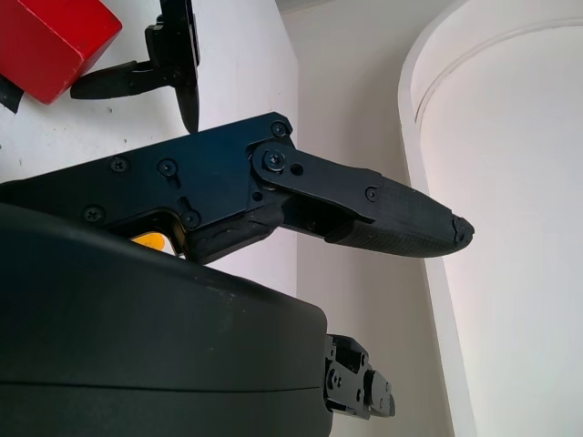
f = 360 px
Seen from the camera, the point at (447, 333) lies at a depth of 604 mm.
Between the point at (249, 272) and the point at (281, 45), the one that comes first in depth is the point at (249, 272).
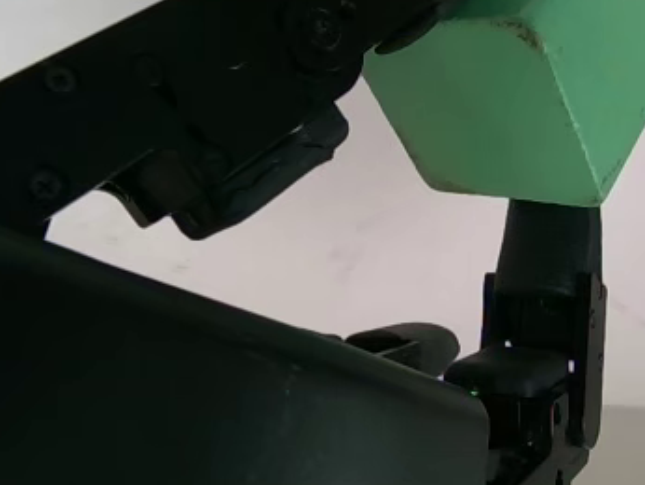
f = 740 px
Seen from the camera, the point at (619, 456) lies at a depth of 789 mm.
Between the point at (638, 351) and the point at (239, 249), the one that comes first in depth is the point at (239, 249).
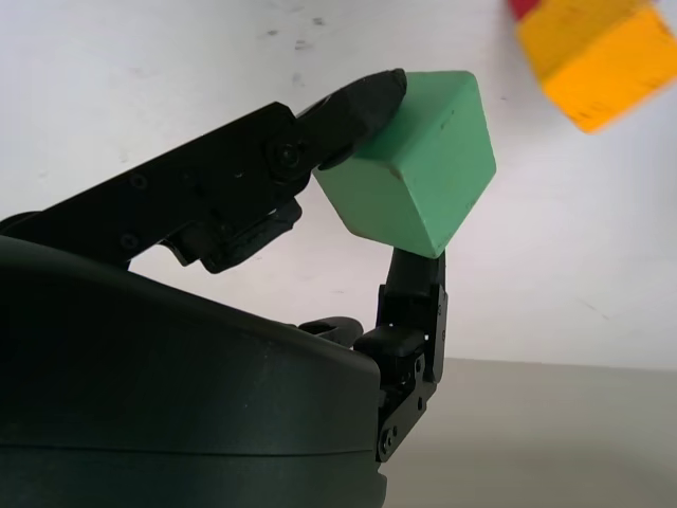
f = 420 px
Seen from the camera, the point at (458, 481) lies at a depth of 717 mm.
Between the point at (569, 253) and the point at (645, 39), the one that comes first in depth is the point at (645, 39).
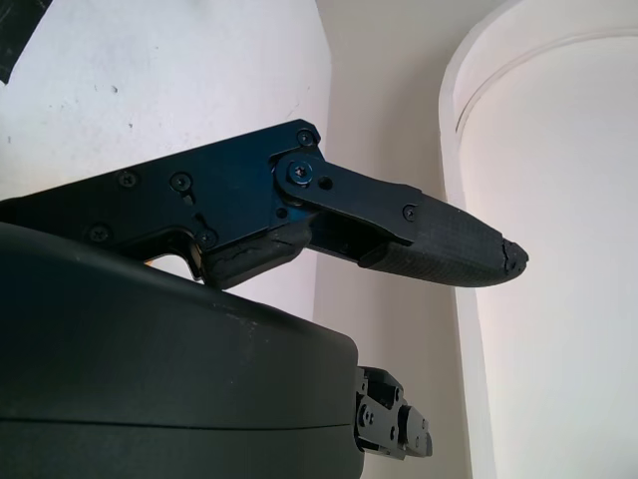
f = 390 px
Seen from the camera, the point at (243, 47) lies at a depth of 485 mm.
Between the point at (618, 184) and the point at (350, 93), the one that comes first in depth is the point at (618, 184).
